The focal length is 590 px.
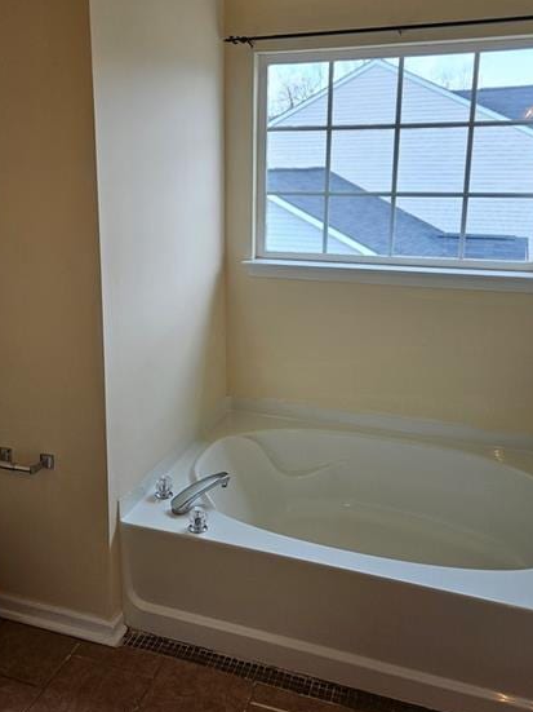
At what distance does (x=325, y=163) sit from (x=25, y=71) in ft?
4.40

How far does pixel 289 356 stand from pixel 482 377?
812 millimetres

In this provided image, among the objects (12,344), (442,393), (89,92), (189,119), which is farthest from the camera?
(442,393)

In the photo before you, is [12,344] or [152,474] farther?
[152,474]

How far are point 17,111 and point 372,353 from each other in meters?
1.68

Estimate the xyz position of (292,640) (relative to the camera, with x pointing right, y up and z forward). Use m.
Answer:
(0.08, -0.86, 1.88)

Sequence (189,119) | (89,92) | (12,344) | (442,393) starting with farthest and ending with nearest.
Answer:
1. (442,393)
2. (189,119)
3. (12,344)
4. (89,92)

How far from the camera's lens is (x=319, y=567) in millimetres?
1775

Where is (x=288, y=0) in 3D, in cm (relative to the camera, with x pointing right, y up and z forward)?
(9, 145, 229)

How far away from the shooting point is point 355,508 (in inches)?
102

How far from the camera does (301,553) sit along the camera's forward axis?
1804mm

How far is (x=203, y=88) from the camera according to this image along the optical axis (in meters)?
2.21

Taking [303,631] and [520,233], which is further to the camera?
[520,233]

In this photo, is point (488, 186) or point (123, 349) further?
point (488, 186)

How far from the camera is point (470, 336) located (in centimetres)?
244

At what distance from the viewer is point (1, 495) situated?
6.39 feet

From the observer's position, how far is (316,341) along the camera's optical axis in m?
2.64

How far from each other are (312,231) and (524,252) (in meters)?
0.86

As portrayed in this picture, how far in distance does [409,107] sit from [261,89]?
0.64 metres

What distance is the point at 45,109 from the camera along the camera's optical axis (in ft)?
5.09

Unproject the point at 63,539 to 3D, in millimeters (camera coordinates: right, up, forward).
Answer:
(-656, -588, 1927)

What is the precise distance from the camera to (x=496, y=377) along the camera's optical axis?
2.47m

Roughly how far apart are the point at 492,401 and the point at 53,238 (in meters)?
1.84
